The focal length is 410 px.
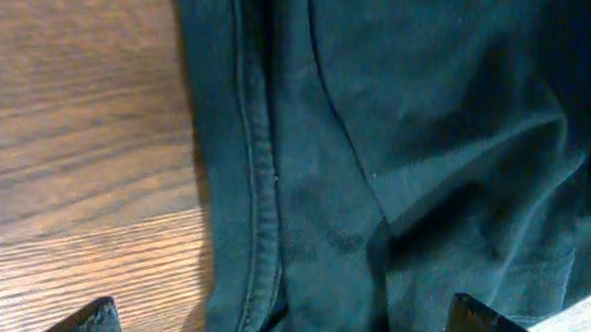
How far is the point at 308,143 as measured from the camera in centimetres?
12.9

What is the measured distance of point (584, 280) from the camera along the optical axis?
197 millimetres

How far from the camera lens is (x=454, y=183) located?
6.06 inches

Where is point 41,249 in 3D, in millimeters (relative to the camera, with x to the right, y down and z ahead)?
(-70, 23, 111)

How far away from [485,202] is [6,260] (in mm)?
157

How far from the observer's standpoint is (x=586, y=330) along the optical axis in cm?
23.4

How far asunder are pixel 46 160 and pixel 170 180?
0.107 feet

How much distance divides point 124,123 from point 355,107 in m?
0.069

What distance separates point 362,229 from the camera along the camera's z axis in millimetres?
144

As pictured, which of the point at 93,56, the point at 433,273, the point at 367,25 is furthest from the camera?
the point at 433,273

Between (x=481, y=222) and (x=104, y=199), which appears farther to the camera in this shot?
(x=481, y=222)

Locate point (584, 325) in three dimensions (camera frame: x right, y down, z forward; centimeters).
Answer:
(16.2, 8.9, 23.1)

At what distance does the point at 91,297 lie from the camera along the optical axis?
12.0 cm

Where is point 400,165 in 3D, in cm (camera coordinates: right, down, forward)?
(3.6, 0.0, 14.1)

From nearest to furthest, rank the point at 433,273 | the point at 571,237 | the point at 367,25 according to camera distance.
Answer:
1. the point at 367,25
2. the point at 433,273
3. the point at 571,237

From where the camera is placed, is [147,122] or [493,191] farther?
[493,191]

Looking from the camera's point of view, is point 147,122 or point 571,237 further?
point 571,237

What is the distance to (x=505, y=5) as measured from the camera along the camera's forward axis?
0.481 ft

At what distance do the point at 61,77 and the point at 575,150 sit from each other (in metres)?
0.183

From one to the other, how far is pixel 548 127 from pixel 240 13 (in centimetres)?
12.4

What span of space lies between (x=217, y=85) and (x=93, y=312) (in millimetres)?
66

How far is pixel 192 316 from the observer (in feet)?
0.441

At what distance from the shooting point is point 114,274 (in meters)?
0.121
